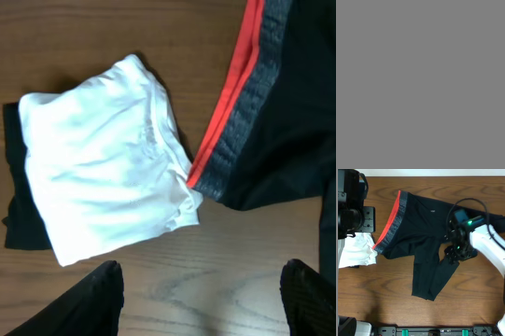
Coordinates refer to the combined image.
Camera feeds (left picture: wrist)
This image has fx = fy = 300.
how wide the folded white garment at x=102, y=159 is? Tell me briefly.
0.189 metres wide.
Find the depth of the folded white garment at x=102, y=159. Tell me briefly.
The camera is 0.372 metres from the folded white garment at x=102, y=159.
